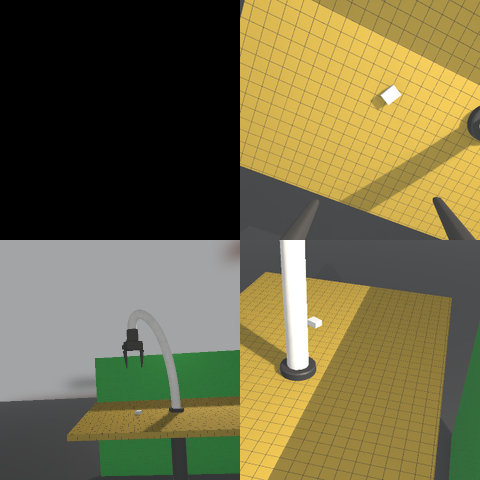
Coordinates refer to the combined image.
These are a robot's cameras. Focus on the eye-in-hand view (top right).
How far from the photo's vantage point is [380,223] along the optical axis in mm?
1279

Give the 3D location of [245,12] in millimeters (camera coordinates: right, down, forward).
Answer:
(-224, -213, 376)

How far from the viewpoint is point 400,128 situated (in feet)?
1.340

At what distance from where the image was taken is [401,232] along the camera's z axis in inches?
50.66

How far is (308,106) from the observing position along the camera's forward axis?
0.413 m

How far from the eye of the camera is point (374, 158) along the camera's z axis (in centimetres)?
43.1

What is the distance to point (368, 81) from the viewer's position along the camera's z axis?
389 mm

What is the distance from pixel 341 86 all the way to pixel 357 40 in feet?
0.335

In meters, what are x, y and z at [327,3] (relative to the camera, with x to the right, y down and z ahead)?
(-0.062, -0.229, 0.360)

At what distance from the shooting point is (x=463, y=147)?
16.06 inches

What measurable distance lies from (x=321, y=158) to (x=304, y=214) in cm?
32.7

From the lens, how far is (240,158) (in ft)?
1.498

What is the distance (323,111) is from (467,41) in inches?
13.56

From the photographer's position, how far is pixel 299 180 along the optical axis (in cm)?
46.0

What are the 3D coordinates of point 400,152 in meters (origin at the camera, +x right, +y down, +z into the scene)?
(0.101, 0.080, 0.423)
